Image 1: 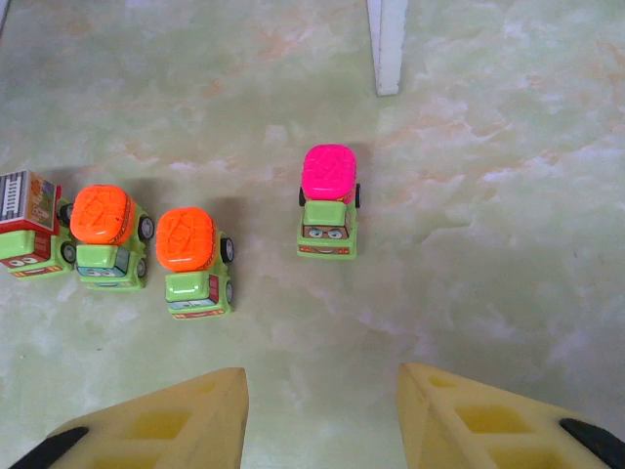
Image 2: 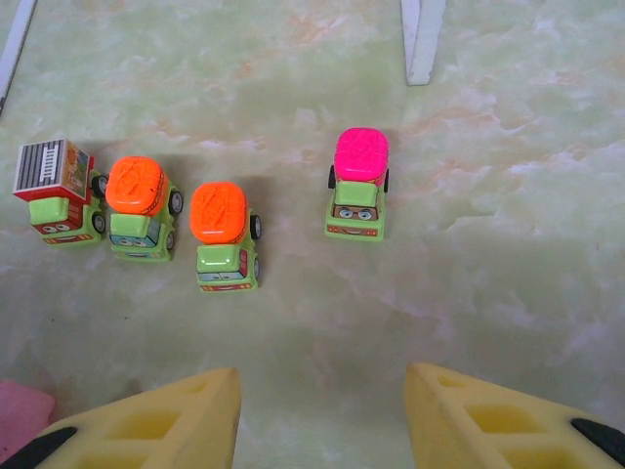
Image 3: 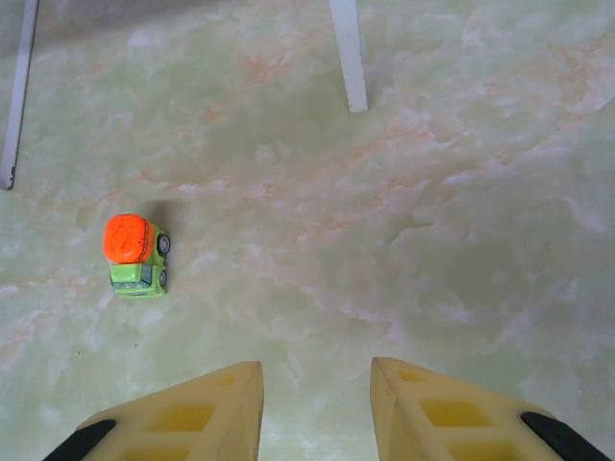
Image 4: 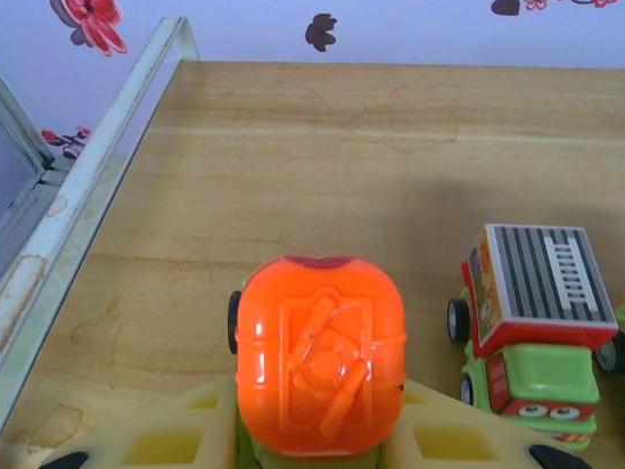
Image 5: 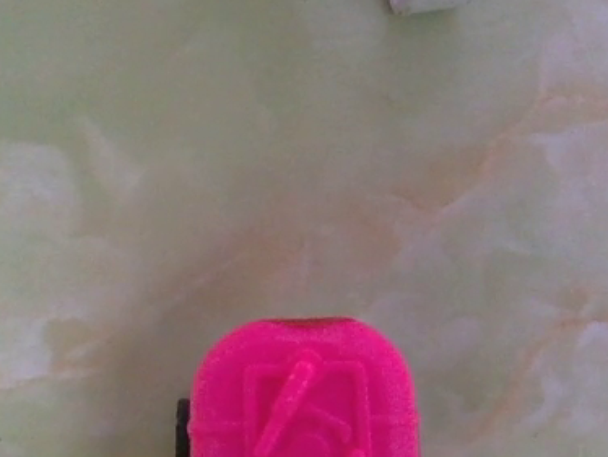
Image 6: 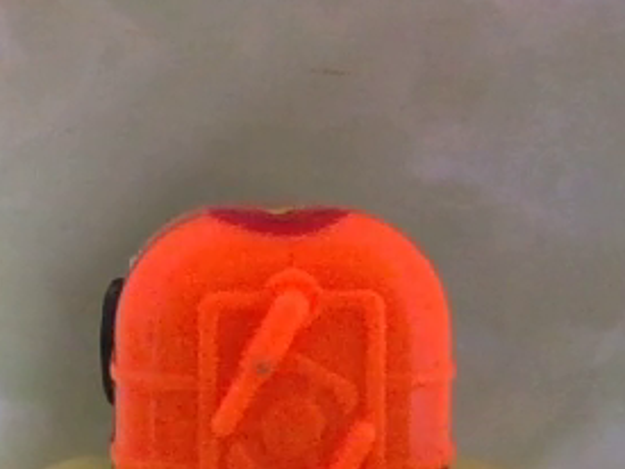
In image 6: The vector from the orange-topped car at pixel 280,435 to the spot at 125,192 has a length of 43 mm.
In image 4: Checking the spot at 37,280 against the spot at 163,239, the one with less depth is the spot at 37,280.
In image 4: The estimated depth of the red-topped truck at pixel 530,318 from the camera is 104 mm.
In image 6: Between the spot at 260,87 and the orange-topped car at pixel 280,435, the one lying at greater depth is the spot at 260,87.
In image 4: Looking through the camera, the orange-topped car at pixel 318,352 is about 63 mm away.
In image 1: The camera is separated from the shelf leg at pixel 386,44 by 183 mm.
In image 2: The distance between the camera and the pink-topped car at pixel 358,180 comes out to 179 mm.
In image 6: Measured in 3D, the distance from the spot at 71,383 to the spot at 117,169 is 24 mm.
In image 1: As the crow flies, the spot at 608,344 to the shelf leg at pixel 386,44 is 172 mm.
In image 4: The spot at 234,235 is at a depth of 166 mm.
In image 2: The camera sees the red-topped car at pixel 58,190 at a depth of 191 mm.
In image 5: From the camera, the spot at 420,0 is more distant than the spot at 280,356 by 34 mm.
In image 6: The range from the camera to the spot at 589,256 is 100 mm.
